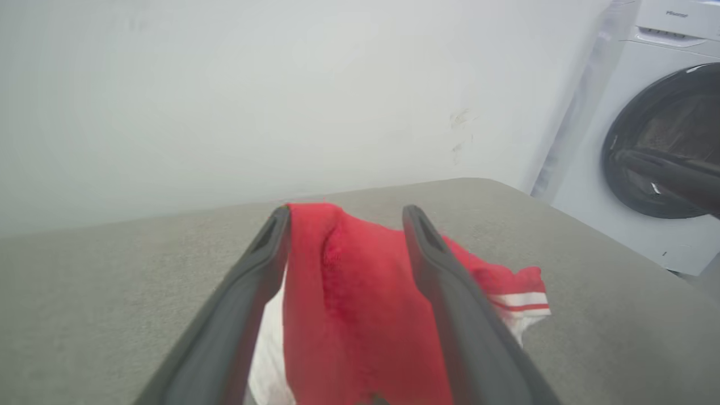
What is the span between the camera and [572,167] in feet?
3.421

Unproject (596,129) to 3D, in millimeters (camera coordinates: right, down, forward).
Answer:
(845, -260, 963)

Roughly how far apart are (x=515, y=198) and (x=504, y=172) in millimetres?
444

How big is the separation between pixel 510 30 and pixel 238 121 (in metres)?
0.722

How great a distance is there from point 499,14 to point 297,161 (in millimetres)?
622

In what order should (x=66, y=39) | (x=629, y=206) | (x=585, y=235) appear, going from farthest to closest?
(x=629, y=206), (x=585, y=235), (x=66, y=39)

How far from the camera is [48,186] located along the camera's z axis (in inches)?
16.98

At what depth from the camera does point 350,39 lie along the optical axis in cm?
54.4

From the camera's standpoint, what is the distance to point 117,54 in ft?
1.304

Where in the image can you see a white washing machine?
(667,120)

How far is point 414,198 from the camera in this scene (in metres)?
0.512

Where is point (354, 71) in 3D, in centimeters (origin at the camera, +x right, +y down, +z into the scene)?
(-1.3, -27.7, 57.6)

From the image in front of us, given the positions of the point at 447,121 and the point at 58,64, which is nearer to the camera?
the point at 58,64

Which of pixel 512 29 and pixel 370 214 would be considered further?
pixel 512 29

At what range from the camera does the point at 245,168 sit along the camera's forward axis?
1.859ft

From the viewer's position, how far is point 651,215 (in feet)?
2.979

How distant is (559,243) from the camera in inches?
17.44

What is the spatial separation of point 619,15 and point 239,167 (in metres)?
1.205
